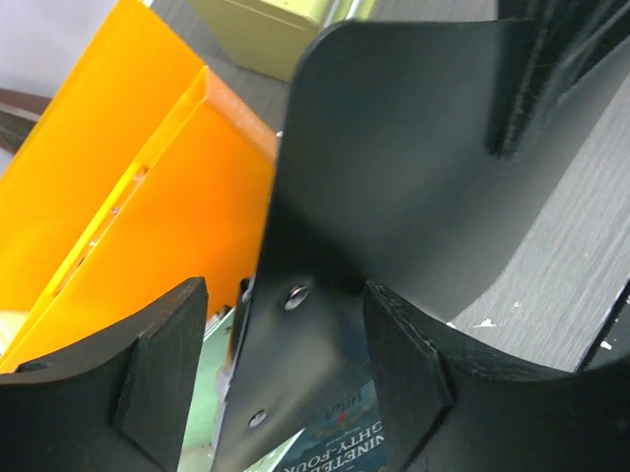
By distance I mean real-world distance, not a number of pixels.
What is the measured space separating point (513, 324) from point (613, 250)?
133mm

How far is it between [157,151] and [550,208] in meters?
0.44

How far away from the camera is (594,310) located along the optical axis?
0.48 meters

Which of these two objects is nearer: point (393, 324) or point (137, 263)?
point (393, 324)

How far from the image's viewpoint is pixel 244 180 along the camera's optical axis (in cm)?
30.4

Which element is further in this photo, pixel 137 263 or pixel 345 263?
pixel 137 263

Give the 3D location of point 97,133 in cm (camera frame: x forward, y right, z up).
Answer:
(28.2, -14.9, 7.0)

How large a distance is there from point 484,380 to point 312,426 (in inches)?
16.36

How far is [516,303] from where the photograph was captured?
49.3 cm

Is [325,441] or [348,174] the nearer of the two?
[348,174]

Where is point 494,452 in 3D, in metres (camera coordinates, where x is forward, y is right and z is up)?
(0.060, 0.025, -0.030)

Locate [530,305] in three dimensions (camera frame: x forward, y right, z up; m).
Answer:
(0.490, 0.241, -0.078)

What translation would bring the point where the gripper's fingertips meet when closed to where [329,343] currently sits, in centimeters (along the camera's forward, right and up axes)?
(1.8, 1.7, -2.3)

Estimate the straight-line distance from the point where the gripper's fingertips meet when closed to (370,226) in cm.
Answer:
3.9

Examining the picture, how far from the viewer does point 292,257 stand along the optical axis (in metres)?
0.12

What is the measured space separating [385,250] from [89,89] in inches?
8.76

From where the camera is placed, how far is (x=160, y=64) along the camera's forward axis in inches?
11.05

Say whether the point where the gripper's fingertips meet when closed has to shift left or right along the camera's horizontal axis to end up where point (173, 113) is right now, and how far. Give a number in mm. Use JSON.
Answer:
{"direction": "left", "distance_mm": 72}

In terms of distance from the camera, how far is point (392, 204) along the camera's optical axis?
136mm

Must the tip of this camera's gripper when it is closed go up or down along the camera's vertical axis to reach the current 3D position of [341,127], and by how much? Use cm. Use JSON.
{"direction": "up", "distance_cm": 4.4}

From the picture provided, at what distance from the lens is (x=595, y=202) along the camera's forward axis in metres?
0.49

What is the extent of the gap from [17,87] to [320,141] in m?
0.58

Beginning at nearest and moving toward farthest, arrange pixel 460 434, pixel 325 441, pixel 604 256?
pixel 460 434
pixel 325 441
pixel 604 256

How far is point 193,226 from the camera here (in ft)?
0.97

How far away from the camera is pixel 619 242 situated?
0.48 metres

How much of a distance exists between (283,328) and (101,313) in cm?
19.5

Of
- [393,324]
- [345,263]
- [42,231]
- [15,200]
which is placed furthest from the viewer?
[42,231]
